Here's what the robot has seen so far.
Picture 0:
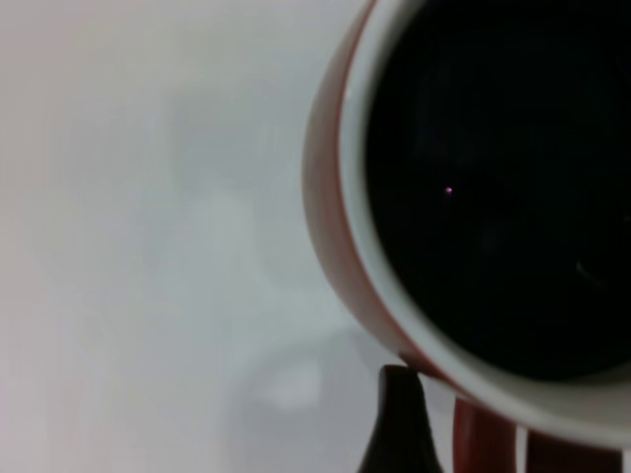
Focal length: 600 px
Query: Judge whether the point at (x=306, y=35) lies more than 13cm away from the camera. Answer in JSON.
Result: {"result": true}
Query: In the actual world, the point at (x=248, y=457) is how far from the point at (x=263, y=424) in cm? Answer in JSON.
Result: {"result_cm": 1.1}
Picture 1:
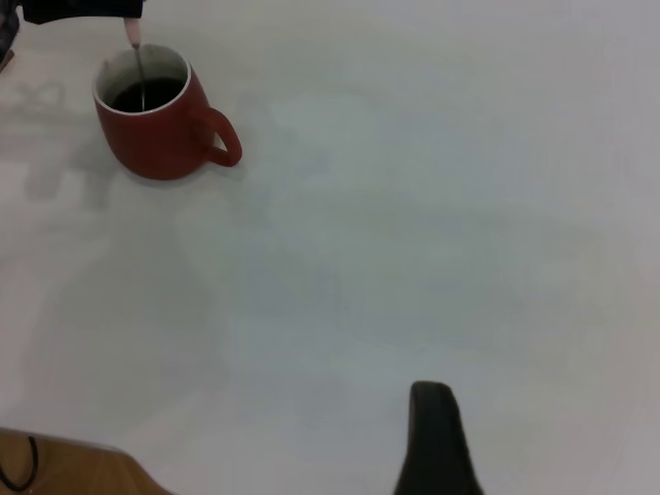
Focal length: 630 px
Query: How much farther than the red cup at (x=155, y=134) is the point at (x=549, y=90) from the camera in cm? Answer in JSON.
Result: {"result_cm": 12.1}
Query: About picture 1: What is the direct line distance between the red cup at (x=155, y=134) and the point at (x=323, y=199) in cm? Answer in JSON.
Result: {"result_cm": 15.5}
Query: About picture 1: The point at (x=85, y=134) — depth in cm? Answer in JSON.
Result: {"result_cm": 60.0}
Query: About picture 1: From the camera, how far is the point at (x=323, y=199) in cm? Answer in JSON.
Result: {"result_cm": 56.8}
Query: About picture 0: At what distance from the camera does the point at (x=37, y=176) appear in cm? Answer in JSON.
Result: {"result_cm": 17.7}
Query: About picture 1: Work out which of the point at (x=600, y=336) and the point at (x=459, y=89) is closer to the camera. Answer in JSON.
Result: {"result": "point at (x=600, y=336)"}
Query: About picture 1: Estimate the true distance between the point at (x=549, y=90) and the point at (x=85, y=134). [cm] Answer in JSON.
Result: {"result_cm": 45.8}
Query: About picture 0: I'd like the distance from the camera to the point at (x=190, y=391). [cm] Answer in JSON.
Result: {"result_cm": 18.1}
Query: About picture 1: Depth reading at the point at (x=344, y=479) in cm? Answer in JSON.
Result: {"result_cm": 44.8}
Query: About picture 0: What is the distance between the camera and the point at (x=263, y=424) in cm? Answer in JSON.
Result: {"result_cm": 18.1}
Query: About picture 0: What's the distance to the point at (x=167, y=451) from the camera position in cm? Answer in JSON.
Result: {"result_cm": 18.1}
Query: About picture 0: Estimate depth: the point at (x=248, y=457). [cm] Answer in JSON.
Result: {"result_cm": 18.2}
